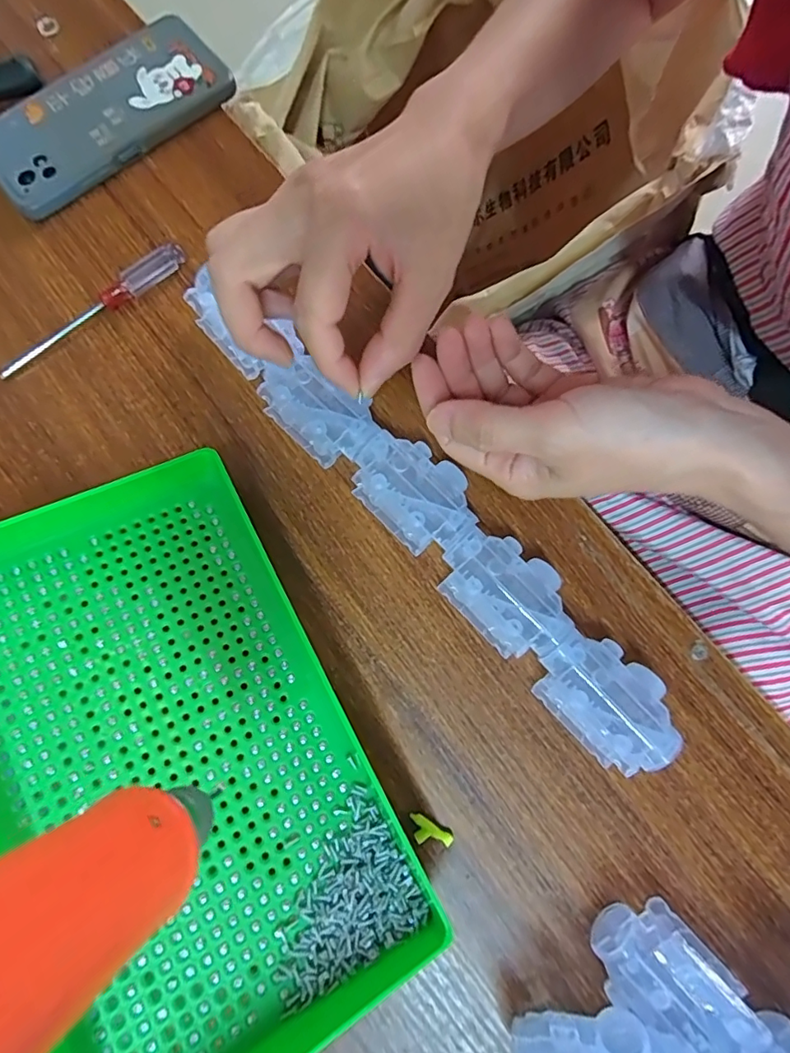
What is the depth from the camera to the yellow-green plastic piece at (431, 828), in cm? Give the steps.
Opposite edges: (408, 816), (453, 842)
Real size across the line of sight ≈ 2.5 cm
Size in the image = √((453 - 408)² + (842 - 816)²) = 52 px
Focal length ≈ 510 px
Depth = focal length · real size / size in the image = 510 · 2.5 / 52 = 24.5 cm
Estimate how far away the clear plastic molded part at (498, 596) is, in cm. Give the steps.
Opposite edges: (463, 541), (562, 640)
Real size across the line of sight ≈ 7.2 cm
Size in the image = √((562 - 463)² + (640 - 541)²) = 140 px
Depth = focal length · real size / size in the image = 510 · 7.2 / 140 = 26.2 cm
